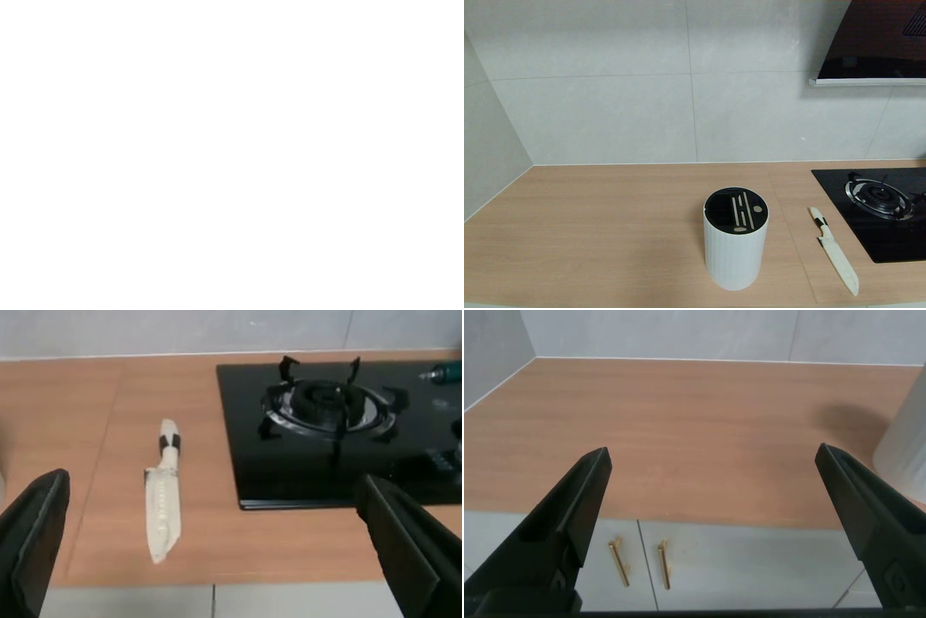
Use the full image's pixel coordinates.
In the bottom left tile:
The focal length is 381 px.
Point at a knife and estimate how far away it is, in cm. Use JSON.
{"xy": [164, 493], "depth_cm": 45.8}
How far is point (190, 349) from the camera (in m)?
0.82
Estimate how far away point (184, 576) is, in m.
0.39
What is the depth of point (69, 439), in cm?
57.6
